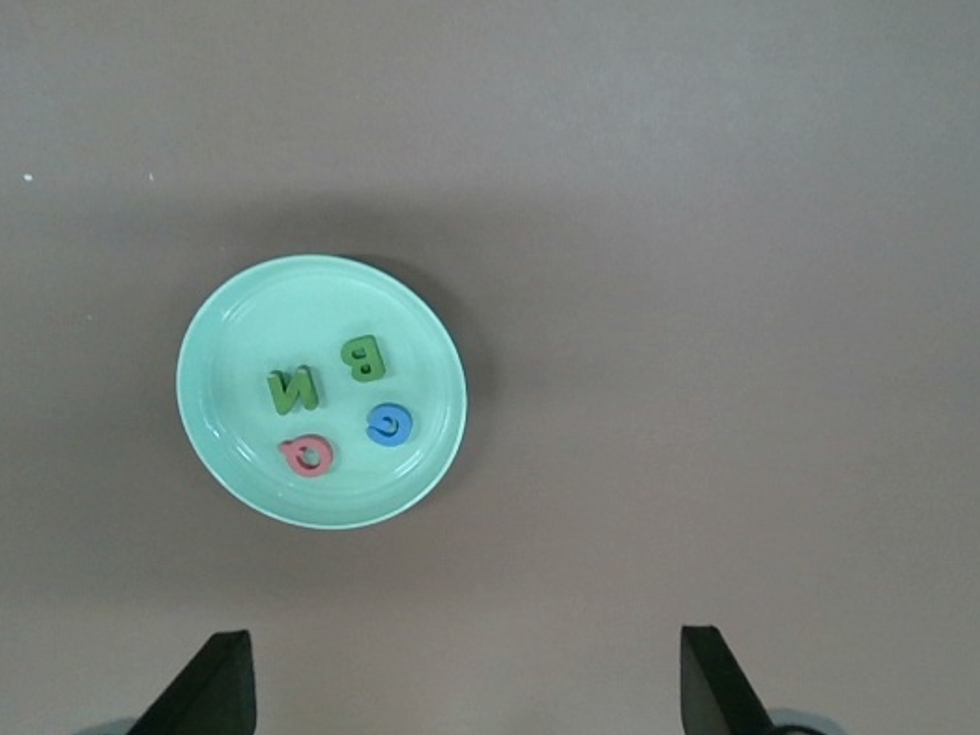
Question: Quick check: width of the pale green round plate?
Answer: 19.6 centimeters.

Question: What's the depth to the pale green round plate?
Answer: 51.3 centimeters.

